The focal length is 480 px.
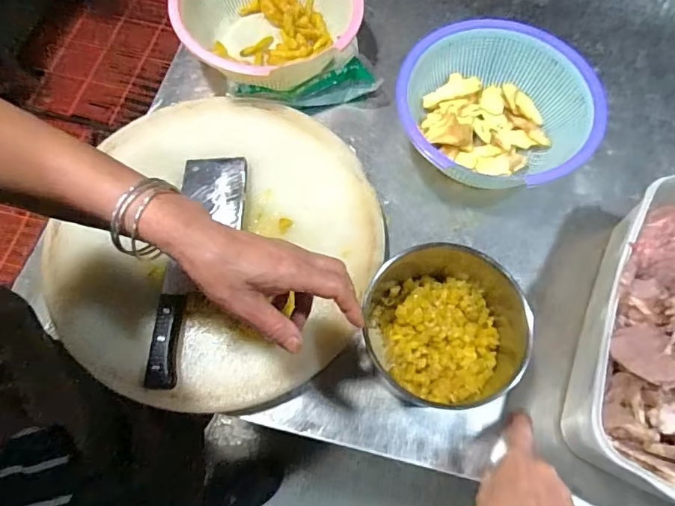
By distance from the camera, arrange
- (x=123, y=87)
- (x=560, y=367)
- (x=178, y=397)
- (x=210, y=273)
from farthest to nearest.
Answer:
(x=123, y=87)
(x=560, y=367)
(x=178, y=397)
(x=210, y=273)

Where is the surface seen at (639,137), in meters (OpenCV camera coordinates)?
(0.418, -0.160, 0.668)

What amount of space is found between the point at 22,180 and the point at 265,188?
0.925ft

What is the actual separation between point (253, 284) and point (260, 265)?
0.56 inches

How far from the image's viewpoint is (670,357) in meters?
0.433

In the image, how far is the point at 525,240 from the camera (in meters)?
0.588

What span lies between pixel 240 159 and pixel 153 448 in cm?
92.2

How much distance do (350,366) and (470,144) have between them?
12.55 inches

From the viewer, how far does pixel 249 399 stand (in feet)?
1.648

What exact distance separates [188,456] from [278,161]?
91.6 cm

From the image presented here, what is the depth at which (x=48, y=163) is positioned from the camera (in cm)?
33.5

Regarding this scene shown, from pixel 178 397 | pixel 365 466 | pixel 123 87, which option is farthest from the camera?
pixel 123 87

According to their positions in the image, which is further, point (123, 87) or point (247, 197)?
point (123, 87)

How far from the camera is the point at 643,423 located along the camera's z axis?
43.5 centimetres

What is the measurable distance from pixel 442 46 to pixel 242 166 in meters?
0.311

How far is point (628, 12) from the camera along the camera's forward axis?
754mm

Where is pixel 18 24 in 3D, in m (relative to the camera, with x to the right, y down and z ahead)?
(-1.082, -0.775, 1.634)

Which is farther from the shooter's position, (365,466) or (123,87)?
(123,87)

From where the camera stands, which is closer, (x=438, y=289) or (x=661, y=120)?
(x=438, y=289)

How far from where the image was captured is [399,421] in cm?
51.7

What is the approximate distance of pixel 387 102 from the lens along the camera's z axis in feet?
2.210

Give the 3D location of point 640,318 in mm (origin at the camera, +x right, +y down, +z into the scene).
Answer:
(298, 64, 474)

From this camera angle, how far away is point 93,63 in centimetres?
171.6
